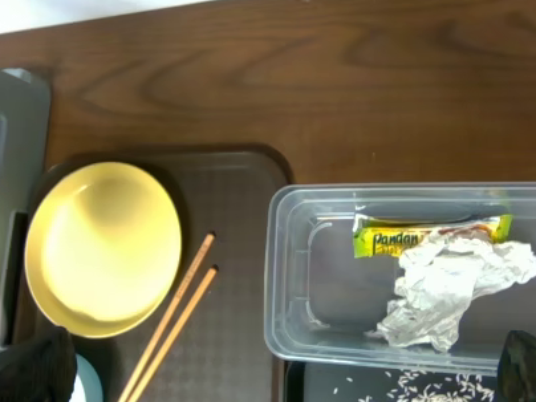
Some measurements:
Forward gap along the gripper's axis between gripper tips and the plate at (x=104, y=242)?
About 347 mm
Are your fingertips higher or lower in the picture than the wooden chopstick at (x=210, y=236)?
Lower
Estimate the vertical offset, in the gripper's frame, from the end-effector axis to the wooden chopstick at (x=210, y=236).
143 mm down
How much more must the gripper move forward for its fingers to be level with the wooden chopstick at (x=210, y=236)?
About 327 mm
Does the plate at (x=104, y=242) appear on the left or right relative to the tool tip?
Left
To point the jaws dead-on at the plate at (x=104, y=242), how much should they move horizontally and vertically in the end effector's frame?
200 mm left, 161 mm down
